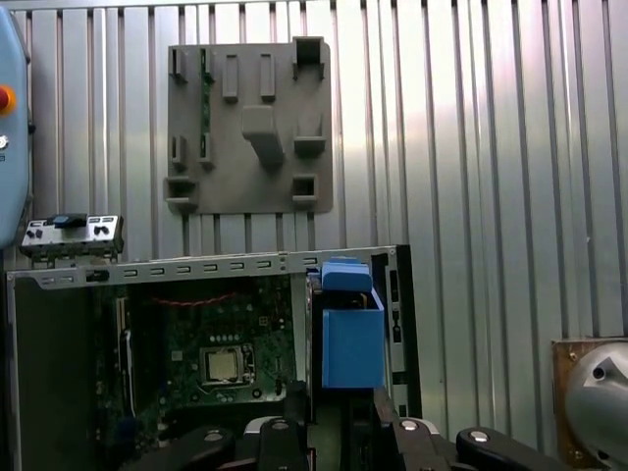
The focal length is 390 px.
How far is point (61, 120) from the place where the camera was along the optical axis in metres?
0.494

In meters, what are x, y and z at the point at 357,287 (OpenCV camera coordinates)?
(0.014, 0.015, 0.129)

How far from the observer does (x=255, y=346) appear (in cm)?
46.9

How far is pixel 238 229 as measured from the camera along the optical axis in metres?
0.489

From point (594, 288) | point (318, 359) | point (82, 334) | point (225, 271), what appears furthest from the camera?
point (594, 288)

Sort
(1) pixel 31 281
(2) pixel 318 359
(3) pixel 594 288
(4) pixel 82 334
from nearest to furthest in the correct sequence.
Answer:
(2) pixel 318 359 → (1) pixel 31 281 → (4) pixel 82 334 → (3) pixel 594 288

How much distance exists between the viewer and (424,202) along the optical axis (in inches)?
19.46

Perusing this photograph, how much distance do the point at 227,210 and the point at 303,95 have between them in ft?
0.570

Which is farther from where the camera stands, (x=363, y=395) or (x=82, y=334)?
(x=82, y=334)

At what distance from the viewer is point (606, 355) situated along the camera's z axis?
45.5 cm

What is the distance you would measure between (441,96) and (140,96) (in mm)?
388

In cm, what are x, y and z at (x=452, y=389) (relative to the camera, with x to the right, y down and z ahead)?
(17.5, 18.8, 48.7)

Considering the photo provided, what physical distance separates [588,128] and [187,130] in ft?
1.690

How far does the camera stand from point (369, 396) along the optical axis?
0.129m

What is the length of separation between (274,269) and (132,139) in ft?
1.009

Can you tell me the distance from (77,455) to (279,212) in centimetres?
35.5

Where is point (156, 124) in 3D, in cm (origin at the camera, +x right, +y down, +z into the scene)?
(-20.3, -14.9, 49.5)

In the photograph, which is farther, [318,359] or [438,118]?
[438,118]

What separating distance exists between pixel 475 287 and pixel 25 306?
485 millimetres

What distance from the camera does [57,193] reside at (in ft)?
1.611

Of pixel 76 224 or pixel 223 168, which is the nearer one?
pixel 76 224

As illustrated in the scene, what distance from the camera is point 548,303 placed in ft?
1.608

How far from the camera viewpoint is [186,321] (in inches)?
18.46
